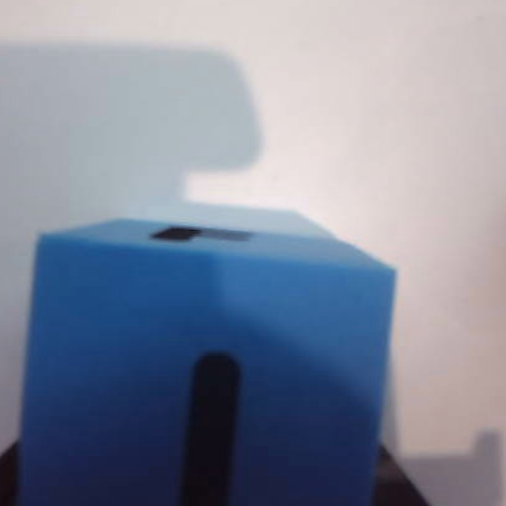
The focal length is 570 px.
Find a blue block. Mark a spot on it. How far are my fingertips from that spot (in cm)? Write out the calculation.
Where the fingertips would meet: at (203, 434), depth ≈ 9.5 cm
Blue block: at (205, 362), depth ≈ 7.7 cm
Forward = object depth - fingertip depth = 7.7 - 9.5 = -1.8 cm
Right of the fingertips ≈ 0.2 cm
Down from the fingertips ≈ -1.7 cm
Straight-line distance = √(forward² + right² + down²) = √((-1.8)² + 0.2² + (-1.7)²) = 2.5 cm
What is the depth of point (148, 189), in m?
0.127
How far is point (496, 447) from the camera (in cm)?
13.4
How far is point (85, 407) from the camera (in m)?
0.076
